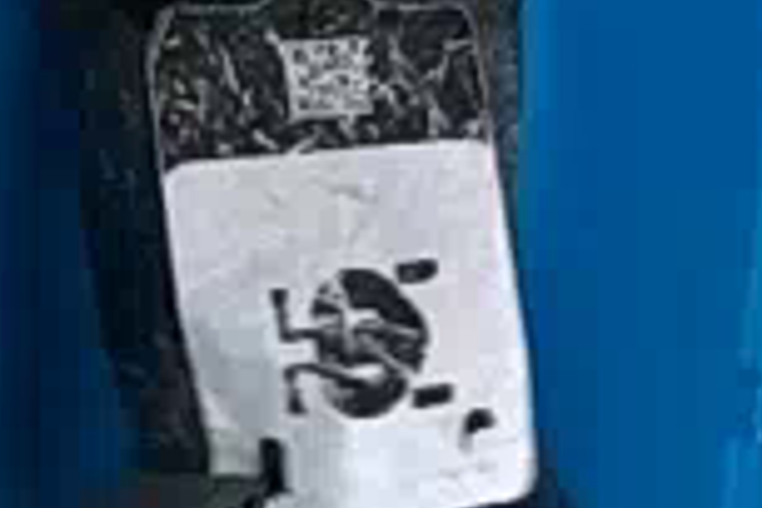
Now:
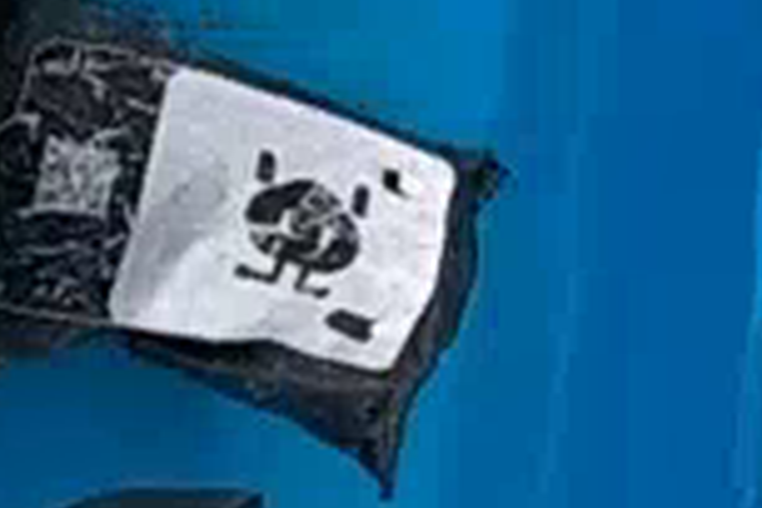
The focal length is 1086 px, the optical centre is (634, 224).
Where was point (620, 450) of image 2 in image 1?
[589, 333]
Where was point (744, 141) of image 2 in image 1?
out of view
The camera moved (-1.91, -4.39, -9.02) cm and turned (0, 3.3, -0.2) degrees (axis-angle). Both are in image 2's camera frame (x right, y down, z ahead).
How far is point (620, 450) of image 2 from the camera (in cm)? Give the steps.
In image 1: (589, 333)
Lens distortion: small
Corrected for the turn = (589, 333) rotated by (0, -3.3, 0.2) degrees = (526, 333)
Shift in y = 333 - 450 = -117 px
Pixels from centre = 333 - 224 = 109 px
Depth = (focal length × move down - pixels from centre × move ahead) / shift = (1086 × (-4.39) - 109 × (-9.02)) / (-117) = (-4767.54 - (-983.18)) / (-117) = -3784.36 / (-117) = 32.3 cm
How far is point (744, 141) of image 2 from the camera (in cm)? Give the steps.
In image 1: out of view, so can't triangulate
Depth by eye ≈ 31.2 cm
